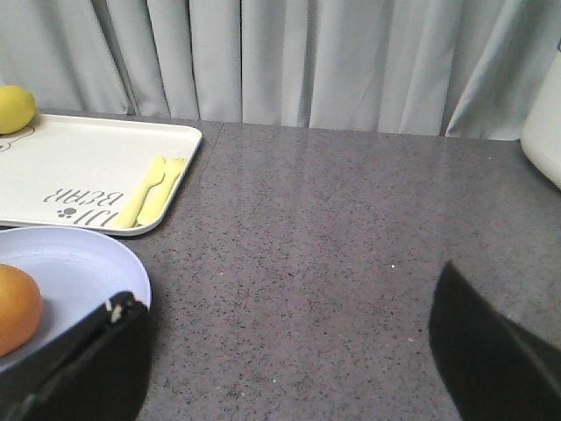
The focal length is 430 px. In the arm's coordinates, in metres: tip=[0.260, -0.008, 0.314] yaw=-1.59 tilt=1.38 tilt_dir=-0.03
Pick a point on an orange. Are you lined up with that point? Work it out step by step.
Orange: at (16, 307)
Where the gripper would land if it went straight down: below the image
Gap right in the image ≈ -0.192 m
Gap up in the image ≈ 0.145 m
Image right, in the arm's axes = (cos(yaw), sin(yaw)) = (cos(-1.59), sin(-1.59)) = (-0.019, -1.000)
Image up, in the arm's axes = (-sin(yaw), cos(yaw)) = (1.000, -0.019)
Move = gap right * image right + gap up * image up = -0.192 * (-0.019, -1.000) + 0.145 * (1.000, -0.019) = (0.149, 0.189) m
Target = tip + move = (0.260, -0.008) + (0.149, 0.189) = (0.409, 0.181) m
Length of the move = sqrt(0.149^2 + 0.189^2) = 0.241 m
Lined up (within 0.02 m)? 0.241 >= 0.02, so no
